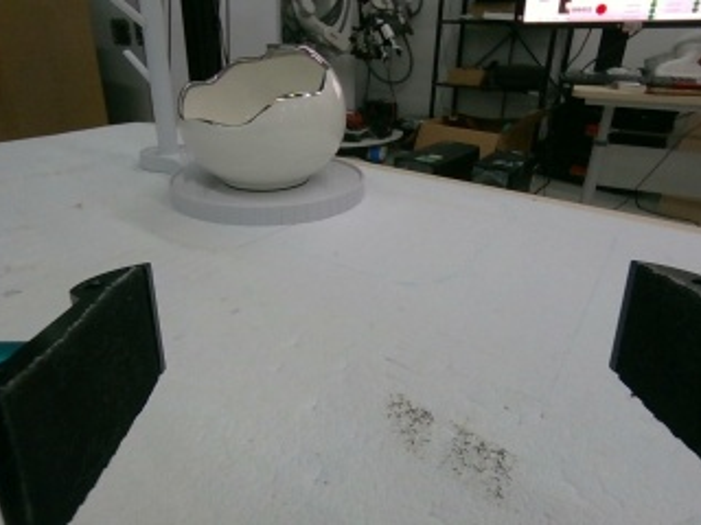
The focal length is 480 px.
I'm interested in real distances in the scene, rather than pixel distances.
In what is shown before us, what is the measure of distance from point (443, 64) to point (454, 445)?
3.630 m

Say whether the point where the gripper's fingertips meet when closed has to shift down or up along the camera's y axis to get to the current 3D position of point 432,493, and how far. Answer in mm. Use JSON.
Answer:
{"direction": "down", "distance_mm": 67}

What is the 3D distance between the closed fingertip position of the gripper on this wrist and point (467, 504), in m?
0.084

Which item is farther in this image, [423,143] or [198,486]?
[423,143]

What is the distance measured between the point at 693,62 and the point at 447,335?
66.43 inches

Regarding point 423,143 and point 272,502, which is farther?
point 423,143

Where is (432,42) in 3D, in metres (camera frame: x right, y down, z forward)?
(0.578, -1.556, 3.369)

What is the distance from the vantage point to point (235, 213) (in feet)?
1.136

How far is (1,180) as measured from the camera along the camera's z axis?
17.24 inches

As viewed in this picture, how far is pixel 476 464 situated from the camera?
0.162m

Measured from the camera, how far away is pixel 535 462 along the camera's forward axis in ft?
0.538

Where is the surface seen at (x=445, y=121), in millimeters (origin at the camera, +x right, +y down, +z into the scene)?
(589, -878, 2971)

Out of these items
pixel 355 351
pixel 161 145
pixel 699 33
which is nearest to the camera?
pixel 355 351

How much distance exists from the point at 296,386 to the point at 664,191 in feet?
6.250

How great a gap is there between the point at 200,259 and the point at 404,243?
0.439 feet

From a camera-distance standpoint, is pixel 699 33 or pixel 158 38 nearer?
pixel 158 38

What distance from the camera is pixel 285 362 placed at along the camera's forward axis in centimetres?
20.8

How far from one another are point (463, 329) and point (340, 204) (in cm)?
17.0

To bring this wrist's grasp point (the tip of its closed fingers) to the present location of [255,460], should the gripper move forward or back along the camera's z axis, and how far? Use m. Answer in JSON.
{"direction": "forward", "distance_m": 0.048}

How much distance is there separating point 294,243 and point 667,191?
181.1cm

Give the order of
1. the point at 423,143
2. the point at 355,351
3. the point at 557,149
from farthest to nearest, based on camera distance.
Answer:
1. the point at 423,143
2. the point at 557,149
3. the point at 355,351

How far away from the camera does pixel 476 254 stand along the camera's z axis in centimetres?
31.4

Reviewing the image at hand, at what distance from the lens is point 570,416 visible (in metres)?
0.184

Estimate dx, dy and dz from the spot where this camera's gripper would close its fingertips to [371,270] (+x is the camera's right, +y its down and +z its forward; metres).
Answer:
(0.007, -0.002, 0.176)

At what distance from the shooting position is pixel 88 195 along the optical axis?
1.311 ft

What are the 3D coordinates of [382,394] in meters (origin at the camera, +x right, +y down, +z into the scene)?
(0.013, 0.053, 0.191)

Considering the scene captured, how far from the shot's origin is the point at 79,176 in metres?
0.452
